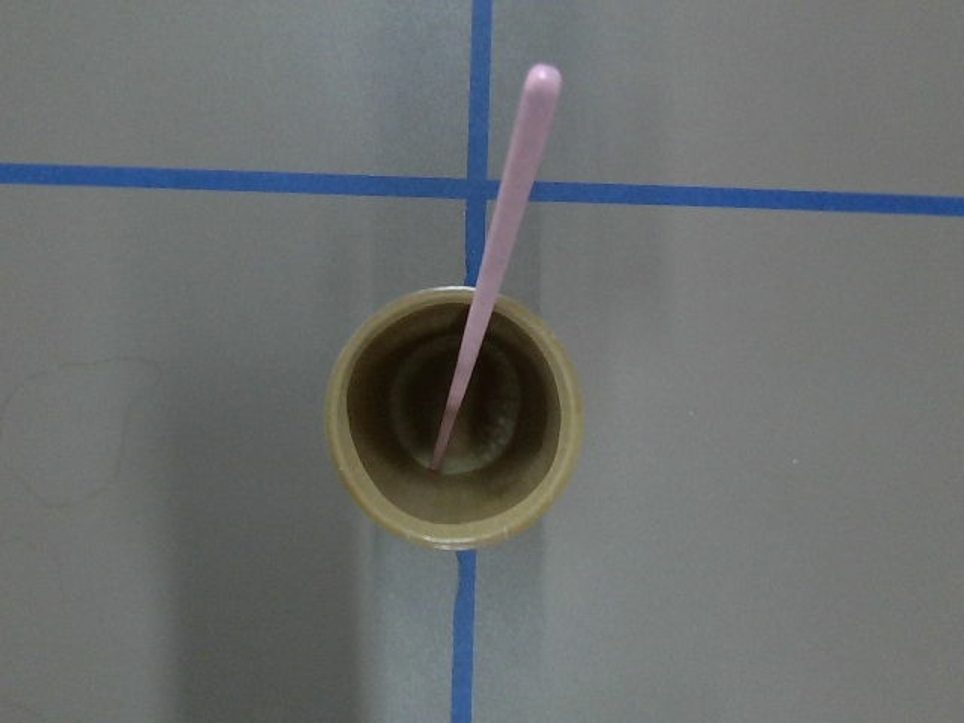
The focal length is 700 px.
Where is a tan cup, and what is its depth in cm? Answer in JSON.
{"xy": [520, 398], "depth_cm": 33.2}
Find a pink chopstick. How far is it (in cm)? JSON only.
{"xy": [544, 82], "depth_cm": 14.0}
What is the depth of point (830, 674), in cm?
35.0
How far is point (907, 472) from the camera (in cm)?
35.4
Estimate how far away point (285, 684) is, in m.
0.34
